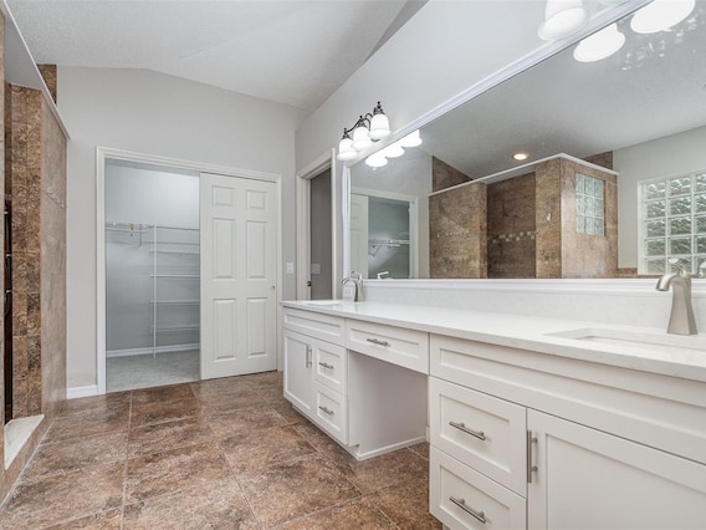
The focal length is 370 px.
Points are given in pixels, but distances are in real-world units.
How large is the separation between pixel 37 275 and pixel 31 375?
0.61 m

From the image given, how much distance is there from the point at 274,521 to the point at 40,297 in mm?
2006

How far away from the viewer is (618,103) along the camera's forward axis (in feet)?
4.31

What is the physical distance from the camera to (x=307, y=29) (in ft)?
9.64

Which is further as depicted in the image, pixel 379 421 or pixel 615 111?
pixel 379 421

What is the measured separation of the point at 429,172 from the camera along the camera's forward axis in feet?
7.30

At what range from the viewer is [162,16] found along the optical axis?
2.60 m

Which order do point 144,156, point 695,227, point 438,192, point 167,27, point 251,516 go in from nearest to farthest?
point 695,227 → point 251,516 → point 438,192 → point 167,27 → point 144,156

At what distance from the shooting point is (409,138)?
93.1 inches

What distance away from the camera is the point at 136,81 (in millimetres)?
3342

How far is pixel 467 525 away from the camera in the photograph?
1.24 metres

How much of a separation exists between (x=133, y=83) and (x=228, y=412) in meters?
2.94

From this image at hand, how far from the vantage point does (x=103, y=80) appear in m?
3.22

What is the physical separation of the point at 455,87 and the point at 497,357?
1512 millimetres

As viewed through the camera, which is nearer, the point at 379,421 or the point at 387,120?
the point at 379,421

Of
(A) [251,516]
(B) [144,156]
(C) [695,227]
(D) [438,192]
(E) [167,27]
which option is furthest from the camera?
(B) [144,156]

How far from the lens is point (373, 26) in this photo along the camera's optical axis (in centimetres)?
303

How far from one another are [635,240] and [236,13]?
284 cm

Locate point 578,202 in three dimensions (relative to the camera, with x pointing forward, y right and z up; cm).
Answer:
(145, 88, 24)

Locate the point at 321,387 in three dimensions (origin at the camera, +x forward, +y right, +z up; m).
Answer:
(2.24, -0.19, -0.73)

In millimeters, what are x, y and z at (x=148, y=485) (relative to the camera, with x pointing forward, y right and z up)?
(1767, -961, -1039)

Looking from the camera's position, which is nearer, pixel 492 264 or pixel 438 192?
pixel 492 264

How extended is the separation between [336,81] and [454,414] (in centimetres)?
335
